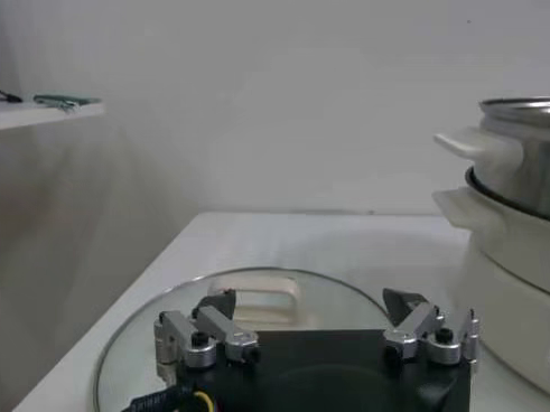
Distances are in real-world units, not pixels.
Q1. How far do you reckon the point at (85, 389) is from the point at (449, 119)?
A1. approximately 62.4 centimeters

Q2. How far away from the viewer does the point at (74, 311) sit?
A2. approximately 86.9 centimeters

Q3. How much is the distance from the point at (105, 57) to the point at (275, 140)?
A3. approximately 33.3 centimeters

